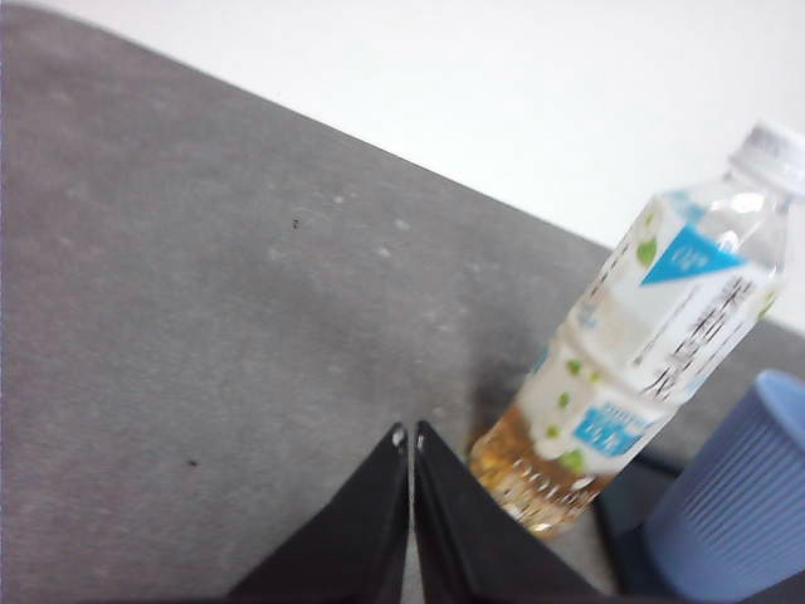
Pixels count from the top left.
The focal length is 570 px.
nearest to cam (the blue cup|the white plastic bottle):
the white plastic bottle
